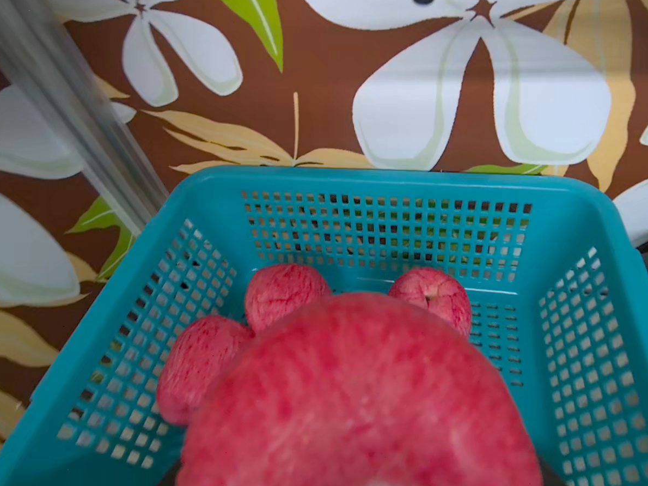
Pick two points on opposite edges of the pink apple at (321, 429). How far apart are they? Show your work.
Actual size: about 5.7 cm
Opposite edges: (190, 429), (524, 429)
Size in pixels = 524 - 190 = 334 px
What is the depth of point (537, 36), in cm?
22.8
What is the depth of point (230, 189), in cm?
33.0
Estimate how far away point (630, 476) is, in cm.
19.0
